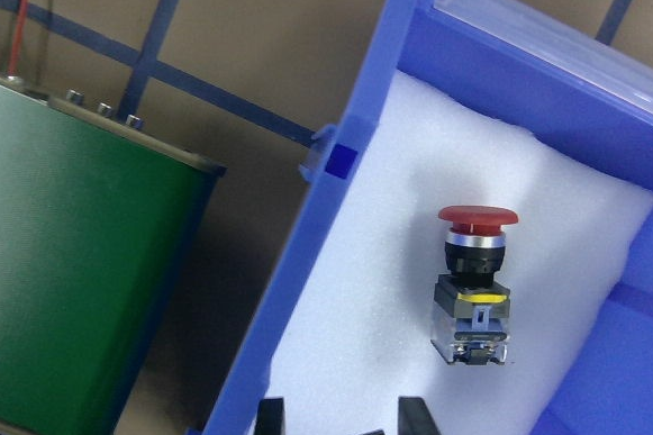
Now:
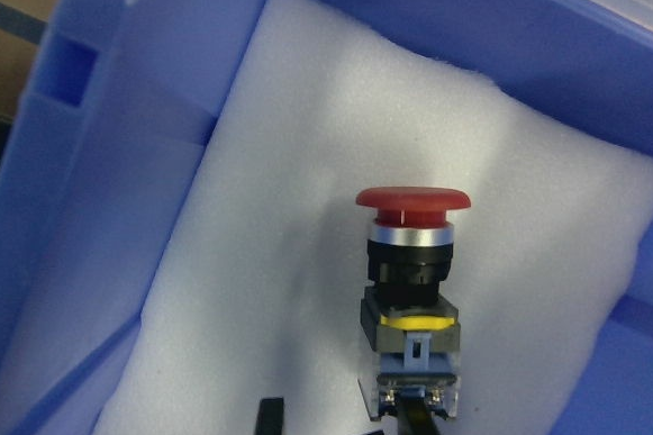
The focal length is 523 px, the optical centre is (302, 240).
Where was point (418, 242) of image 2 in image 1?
[482, 245]
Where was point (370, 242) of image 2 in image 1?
[447, 244]
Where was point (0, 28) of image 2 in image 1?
[175, 85]
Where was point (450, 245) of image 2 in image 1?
[503, 247]
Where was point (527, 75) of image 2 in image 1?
[556, 131]
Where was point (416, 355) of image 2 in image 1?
[480, 320]
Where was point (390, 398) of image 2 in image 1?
[461, 349]
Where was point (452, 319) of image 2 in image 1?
[505, 296]
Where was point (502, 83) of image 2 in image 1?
[538, 134]
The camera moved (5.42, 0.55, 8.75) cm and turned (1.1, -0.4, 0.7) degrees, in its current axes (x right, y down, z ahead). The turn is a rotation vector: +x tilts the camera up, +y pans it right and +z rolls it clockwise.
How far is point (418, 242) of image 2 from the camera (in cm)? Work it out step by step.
Match in image 1: (482, 245)
Lens distortion: small
Without the rotation = (482, 245) rotated by (-1.1, 0.4, -0.7) degrees = (486, 253)
Shift in x = 486 - 418 = 68 px
Pixels from centre = 486 - 302 = 184 px
Depth = (focal length * move right - pixels from centre * move ahead) / shift = (523 * 5.42 - 184 * 8.75) / 68 = (2834.66 - 1610) / 68 = 1224.66 / 68 = 18.0 cm
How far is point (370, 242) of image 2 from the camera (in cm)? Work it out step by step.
Match in image 1: (447, 244)
Lens distortion: small
Without the rotation = (447, 244) rotated by (-1.1, 0.4, -0.7) degrees = (451, 252)
Shift in x = 451 - 370 = 81 px
Pixels from centre = 451 - 302 = 149 px
Depth = (focal length * move right - pixels from centre * move ahead) / shift = (523 * 5.42 - 149 * 8.75) / 81 = (2834.66 - 1303.75) / 81 = 1530.91 / 81 = 18.9 cm
